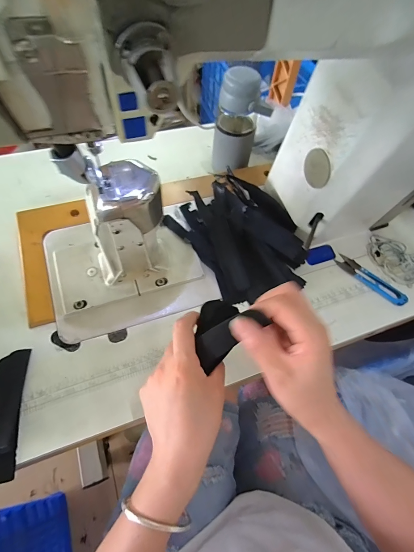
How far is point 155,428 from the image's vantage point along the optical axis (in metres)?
0.275

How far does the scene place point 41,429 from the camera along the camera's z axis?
0.328 meters

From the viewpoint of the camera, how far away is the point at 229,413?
18.20 inches

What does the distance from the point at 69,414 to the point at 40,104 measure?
1.065 feet

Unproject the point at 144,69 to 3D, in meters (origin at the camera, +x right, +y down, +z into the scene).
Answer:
(-0.028, -0.093, 0.129)

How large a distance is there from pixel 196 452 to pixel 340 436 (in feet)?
0.421

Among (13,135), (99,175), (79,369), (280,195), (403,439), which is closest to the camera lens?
(13,135)

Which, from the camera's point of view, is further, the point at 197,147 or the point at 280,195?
the point at 197,147

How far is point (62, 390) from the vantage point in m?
0.351

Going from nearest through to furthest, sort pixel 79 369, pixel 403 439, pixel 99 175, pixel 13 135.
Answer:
pixel 13 135
pixel 99 175
pixel 79 369
pixel 403 439

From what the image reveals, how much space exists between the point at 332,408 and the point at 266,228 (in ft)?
0.855

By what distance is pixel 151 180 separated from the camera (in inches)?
10.90

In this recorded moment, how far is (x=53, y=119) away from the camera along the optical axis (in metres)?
0.170

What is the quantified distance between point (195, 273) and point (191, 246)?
0.144 feet

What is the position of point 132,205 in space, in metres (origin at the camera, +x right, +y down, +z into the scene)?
(-0.070, -0.066, 0.271)

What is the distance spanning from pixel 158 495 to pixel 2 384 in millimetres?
237

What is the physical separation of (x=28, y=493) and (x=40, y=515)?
0.724 feet

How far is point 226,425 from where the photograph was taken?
446 millimetres

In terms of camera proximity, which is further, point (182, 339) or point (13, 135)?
point (182, 339)

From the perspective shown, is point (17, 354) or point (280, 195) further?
point (280, 195)

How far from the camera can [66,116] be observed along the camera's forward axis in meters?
0.170

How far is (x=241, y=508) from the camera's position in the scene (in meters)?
0.419

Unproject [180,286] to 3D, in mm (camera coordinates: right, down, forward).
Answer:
(-38, 15, 420)
